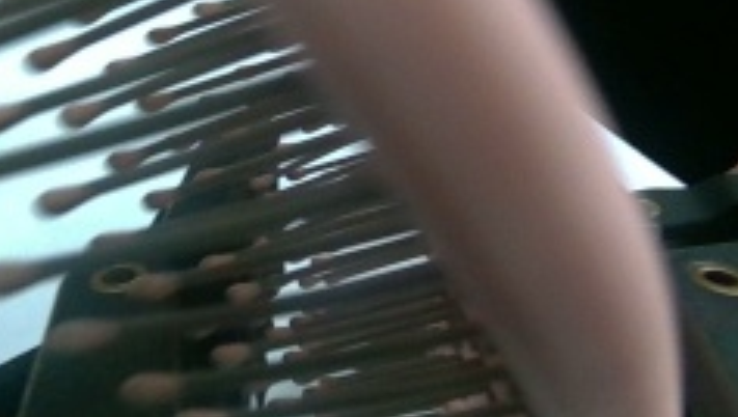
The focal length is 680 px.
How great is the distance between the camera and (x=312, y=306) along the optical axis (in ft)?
0.248

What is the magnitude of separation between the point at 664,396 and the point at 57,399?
5.4cm

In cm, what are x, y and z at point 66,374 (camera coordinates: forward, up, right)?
(6.0, -1.5, -2.7)

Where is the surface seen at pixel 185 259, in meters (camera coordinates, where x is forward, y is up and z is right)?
(0.080, -0.006, -0.022)

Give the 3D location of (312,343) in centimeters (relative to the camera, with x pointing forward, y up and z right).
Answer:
(7.6, -1.5, -0.6)

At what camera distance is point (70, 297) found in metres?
0.071

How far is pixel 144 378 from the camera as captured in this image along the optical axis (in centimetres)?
6.0

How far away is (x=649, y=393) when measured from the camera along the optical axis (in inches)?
2.58

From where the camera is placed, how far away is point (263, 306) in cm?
7.5

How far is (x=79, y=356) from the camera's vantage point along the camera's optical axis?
2.46 inches

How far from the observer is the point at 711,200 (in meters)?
0.127

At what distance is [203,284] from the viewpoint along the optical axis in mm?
76

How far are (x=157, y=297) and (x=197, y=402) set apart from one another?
1.6cm

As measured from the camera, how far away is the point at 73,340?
0.064m
